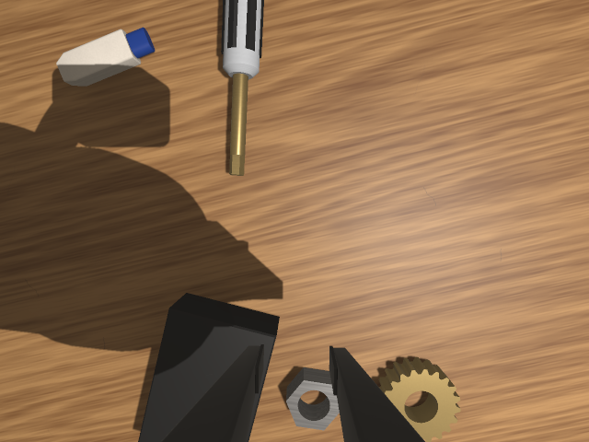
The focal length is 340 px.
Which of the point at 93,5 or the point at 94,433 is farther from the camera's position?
the point at 94,433

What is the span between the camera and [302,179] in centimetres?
18.1

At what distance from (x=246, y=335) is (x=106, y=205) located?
0.339 ft

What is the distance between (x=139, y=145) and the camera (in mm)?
181

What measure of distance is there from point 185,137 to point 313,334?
5.02 inches

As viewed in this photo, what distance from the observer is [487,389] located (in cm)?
18.9

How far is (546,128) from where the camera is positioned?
177mm

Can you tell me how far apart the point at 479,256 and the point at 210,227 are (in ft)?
0.481

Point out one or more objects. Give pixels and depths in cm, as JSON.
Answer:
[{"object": "nut", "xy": [307, 411], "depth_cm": 18.5}, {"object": "plug", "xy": [104, 57], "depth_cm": 16.7}, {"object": "box", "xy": [201, 357], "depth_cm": 16.3}, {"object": "gear", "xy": [434, 405], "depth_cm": 18.1}, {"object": "screwdriver", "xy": [240, 66], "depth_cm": 16.0}]

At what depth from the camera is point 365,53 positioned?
6.89 inches

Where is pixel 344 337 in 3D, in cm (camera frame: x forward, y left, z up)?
(18.8, -2.8, -6.5)

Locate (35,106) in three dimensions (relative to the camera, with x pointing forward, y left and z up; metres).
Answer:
(0.180, 0.138, 0.061)

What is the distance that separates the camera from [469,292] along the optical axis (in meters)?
0.185

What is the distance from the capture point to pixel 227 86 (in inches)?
6.99

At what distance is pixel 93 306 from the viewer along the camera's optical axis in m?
0.189

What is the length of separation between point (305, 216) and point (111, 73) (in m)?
0.124

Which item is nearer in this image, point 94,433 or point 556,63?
point 556,63
